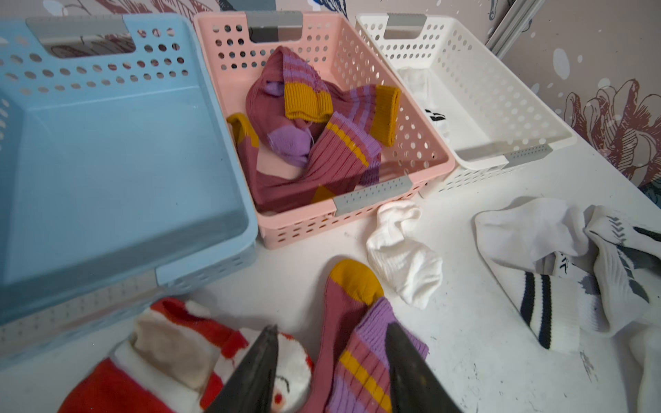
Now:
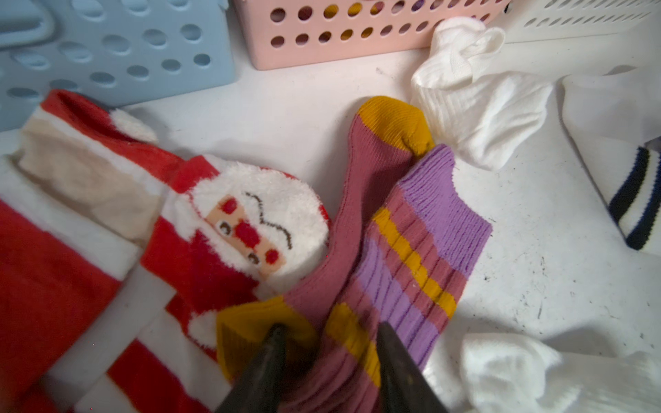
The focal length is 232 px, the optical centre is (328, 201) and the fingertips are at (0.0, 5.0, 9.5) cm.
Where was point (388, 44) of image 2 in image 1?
[350, 219]
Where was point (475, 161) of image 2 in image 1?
[409, 303]
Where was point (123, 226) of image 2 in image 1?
[190, 380]
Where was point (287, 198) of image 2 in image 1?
[286, 356]
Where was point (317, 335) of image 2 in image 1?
out of view
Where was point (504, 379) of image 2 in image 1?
out of view
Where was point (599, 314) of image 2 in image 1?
[525, 409]
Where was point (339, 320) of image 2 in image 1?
out of view
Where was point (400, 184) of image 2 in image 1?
[356, 330]
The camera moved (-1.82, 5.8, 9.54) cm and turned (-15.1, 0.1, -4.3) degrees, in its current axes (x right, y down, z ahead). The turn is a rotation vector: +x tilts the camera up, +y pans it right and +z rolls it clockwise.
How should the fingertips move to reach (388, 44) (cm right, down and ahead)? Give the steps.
Same point in image 1: (350, 219)
Lens distortion: small, but non-square pixels can throw off triangulation
Depth ~ 16.9 cm
Right of the camera ~ 4.4 cm
Down from the camera ~ -10.7 cm
Offset = (right, down, depth) - fingertips = (4.4, -10.7, 16.9) - (0.0, 5.0, 9.5) = (4.4, -15.7, 7.4) cm
Between the fingers? no
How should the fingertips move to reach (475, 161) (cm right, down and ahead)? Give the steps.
Same point in image 1: (409, 303)
Lens distortion: small, but non-square pixels can throw off triangulation
Depth ~ 14.1 cm
Right of the camera = (x - centre x) * depth / focal length = (475 - 328) * 14.1 / 232 = 8.9 cm
Down from the camera = (y - centre y) * depth / focal length = (161 - 201) * 14.1 / 232 = -2.4 cm
Offset = (right, down, depth) - fingertips = (8.9, -2.4, 14.1) - (0.0, 5.0, 9.5) = (8.9, -7.4, 4.6) cm
Between the fingers? no
